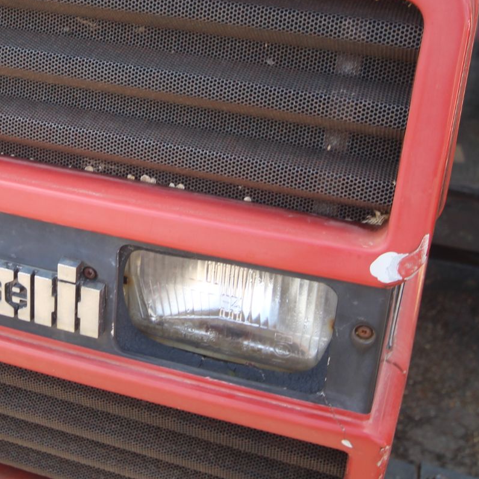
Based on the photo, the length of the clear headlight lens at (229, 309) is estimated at 16.6 cm.
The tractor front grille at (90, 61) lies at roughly 93.8 cm from the camera.
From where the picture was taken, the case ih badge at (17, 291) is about 100.4 cm away.
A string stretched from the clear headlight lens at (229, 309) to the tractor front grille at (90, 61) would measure 22.5 cm.
